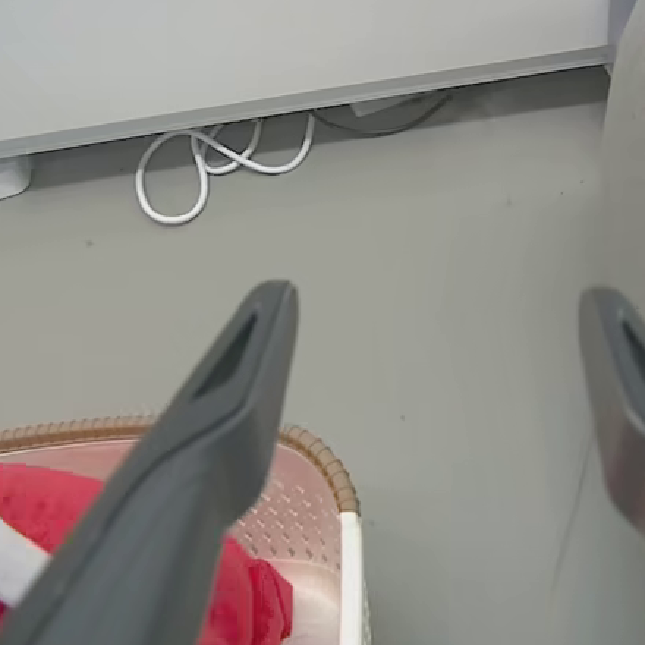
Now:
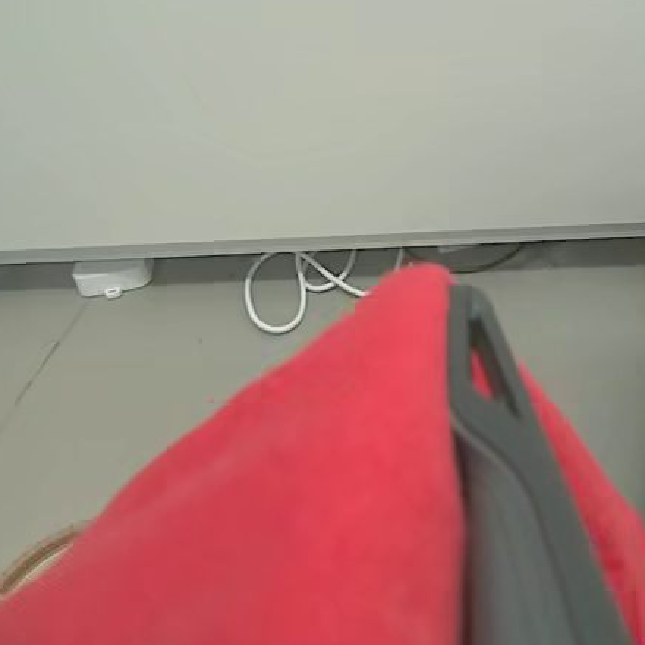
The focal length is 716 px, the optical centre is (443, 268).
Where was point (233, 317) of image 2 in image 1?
[125, 213]
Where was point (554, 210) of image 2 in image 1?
[475, 45]
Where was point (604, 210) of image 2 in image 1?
[532, 40]
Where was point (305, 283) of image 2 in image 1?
[205, 166]
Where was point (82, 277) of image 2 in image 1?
out of view
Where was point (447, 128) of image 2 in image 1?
out of view
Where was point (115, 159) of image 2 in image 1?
out of view
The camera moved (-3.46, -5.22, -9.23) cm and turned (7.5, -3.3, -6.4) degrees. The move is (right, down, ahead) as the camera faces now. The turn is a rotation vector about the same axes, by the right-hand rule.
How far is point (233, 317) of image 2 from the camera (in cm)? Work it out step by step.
Match in image 1: (125, 213)
Lens distortion: small
With the camera's turn undone = (125, 213) rotated by (-7.5, 3.3, 6.4) degrees = (177, 275)
Shift in x = 177 - 233 = -56 px
Pixels from centre = 177 - 443 = -266 px
Depth = (focal length × move right - pixels from centre × move ahead) / shift = (716 × (-3.46) - (-266) × (-9.23)) / (-56) = (-2477.36 - 2455.18) / (-56) = -4932.54 / (-56) = 88.1 cm
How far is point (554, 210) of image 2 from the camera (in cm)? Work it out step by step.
Match in image 1: (475, 45)
Lens distortion: small
With the camera's turn undone = (475, 45) rotated by (-7.5, 3.3, 6.4) degrees = (534, 150)
Shift in y = 150 - 210 = -60 px
Pixels from centre = 150 - 268 = -118 px
Depth = (focal length × move down - pixels from centre × move ahead) / shift = (716 × (-5.22) - (-118) × (-9.23)) / (-60) = (-3737.52 - 1089.14) / (-60) = -4826.66 / (-60) = 80.4 cm
